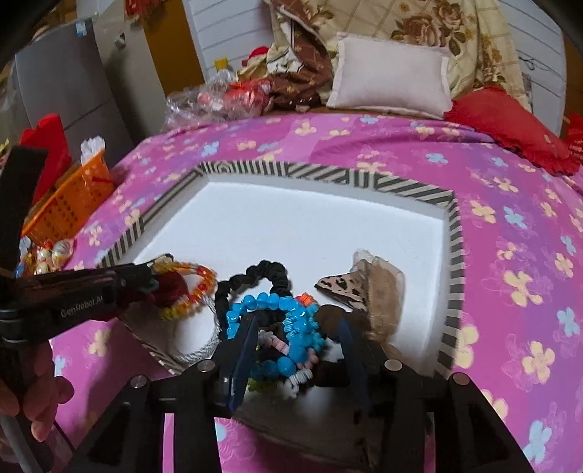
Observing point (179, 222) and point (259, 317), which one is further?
point (179, 222)

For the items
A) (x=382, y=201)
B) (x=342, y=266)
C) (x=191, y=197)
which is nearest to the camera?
(x=342, y=266)

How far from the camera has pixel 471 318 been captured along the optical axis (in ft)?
0.433

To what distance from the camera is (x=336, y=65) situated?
68.1 centimetres

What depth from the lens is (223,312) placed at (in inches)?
6.40

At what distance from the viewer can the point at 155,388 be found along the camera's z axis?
0.062m

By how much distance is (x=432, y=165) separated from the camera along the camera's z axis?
291 mm

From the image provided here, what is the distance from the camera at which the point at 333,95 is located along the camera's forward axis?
0.676 metres

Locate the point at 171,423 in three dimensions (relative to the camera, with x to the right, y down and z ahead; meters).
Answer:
(-0.089, 0.132, 0.113)

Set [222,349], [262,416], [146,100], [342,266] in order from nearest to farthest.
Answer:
[222,349] < [262,416] < [342,266] < [146,100]

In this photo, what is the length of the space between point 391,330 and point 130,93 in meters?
1.912

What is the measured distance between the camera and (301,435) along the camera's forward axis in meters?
0.102

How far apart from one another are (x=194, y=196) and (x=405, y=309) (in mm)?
303

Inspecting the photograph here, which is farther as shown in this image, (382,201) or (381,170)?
(381,170)

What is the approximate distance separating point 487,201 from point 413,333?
0.218 meters

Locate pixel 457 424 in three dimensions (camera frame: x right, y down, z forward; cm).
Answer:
(5.0, 5.4, 3.8)

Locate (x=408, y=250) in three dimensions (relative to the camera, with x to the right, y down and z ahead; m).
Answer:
(0.102, 0.010, 0.187)

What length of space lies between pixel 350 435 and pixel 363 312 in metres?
0.077

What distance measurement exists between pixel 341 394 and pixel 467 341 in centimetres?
9.9

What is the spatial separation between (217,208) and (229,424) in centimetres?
23.8

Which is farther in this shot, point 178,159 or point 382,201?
point 178,159

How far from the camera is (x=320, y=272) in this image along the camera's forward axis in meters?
0.188

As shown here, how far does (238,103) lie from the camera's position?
0.716 m
